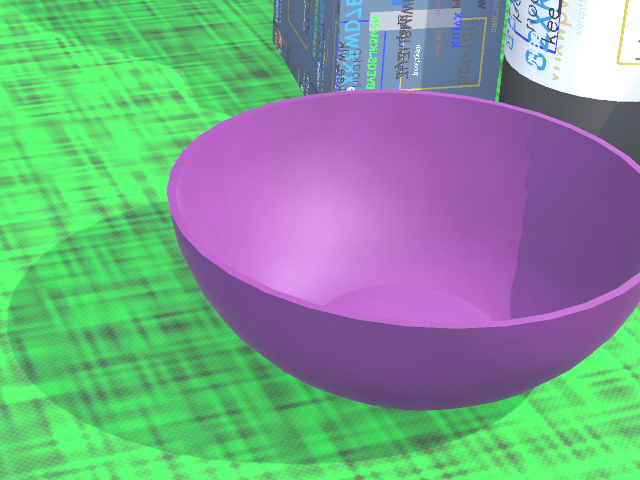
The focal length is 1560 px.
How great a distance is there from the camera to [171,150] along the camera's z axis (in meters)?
0.672

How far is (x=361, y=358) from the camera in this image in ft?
1.507

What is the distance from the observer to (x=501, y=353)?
0.457 m

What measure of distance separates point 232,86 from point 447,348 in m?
0.310

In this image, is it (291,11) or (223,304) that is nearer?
(223,304)

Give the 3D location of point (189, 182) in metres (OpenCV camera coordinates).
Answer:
(-0.045, -0.020, 0.534)

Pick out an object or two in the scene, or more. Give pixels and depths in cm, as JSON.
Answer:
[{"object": "bowl", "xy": [411, 242], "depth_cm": 58.8}]

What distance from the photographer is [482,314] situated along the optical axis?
0.561 meters

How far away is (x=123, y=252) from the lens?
1.951 ft

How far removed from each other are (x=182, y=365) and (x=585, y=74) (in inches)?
8.62

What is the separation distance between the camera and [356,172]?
1.941ft

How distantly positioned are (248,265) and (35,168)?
5.50 inches

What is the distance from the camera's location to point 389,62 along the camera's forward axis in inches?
26.46

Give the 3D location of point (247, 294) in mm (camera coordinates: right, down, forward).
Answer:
(-22, 16, 466)

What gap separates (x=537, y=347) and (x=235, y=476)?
10.1 centimetres

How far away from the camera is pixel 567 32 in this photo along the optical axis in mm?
635

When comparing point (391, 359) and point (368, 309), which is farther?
point (368, 309)
